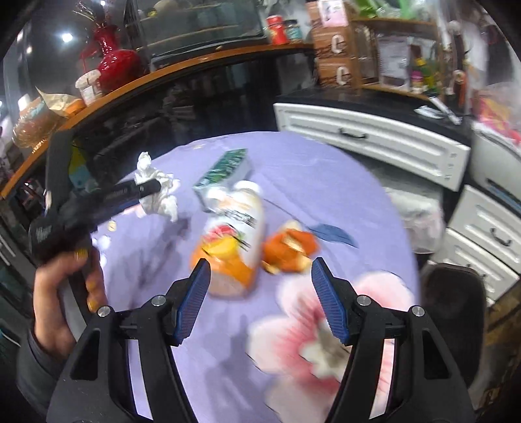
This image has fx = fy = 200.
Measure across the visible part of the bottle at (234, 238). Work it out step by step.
Actual span ≈ 5.8 cm
Opposite edges: (203, 231), (262, 245)
Span in the image = √((262 - 203)² + (245 - 231)²) = 61 px
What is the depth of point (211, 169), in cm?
30.6
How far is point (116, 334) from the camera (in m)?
0.052
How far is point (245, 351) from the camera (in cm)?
14.6
